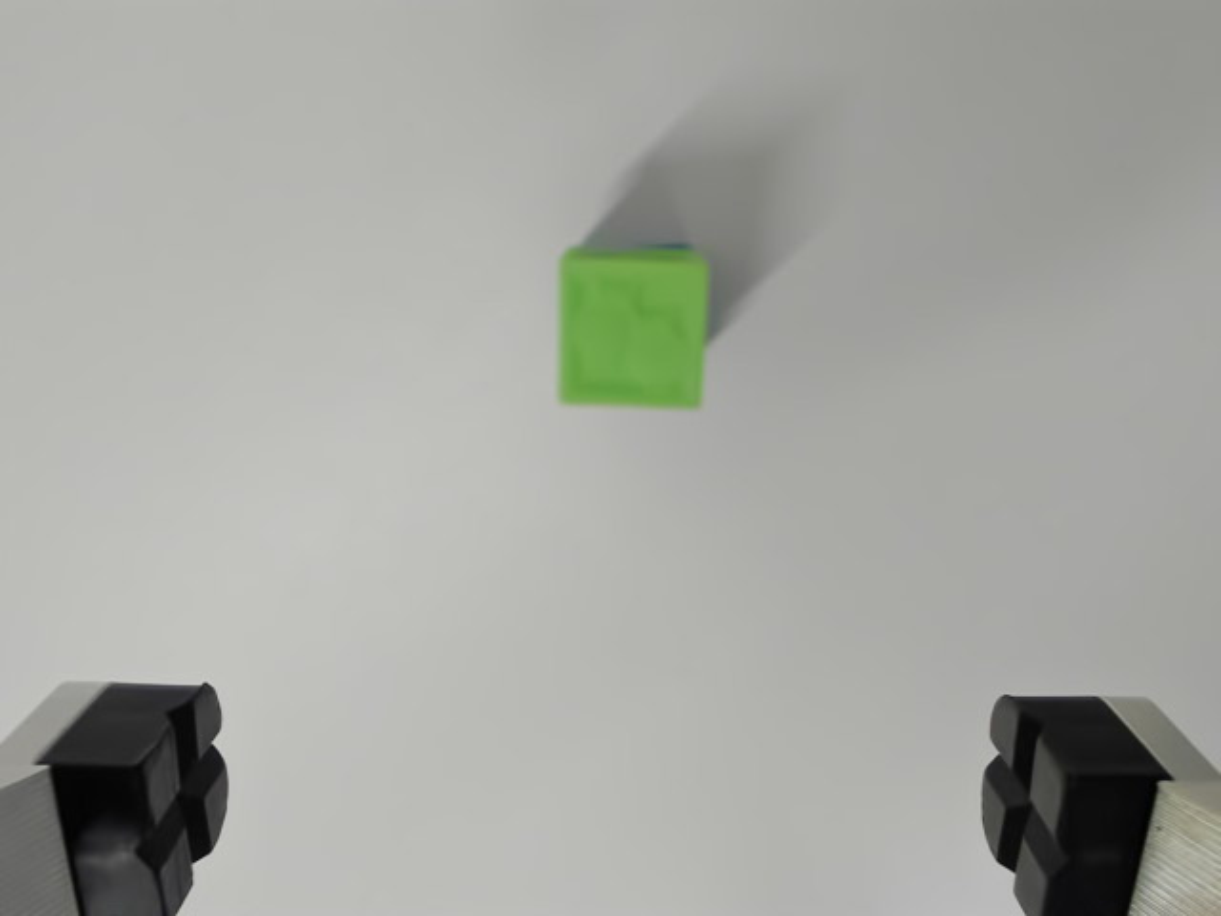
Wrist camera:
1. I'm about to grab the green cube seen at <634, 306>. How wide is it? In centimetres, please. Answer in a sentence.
The green cube seen at <634, 306> has a width of 5.3 centimetres.
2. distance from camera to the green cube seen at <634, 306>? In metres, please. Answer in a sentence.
The green cube seen at <634, 306> appears at a camera distance of 0.355 metres.
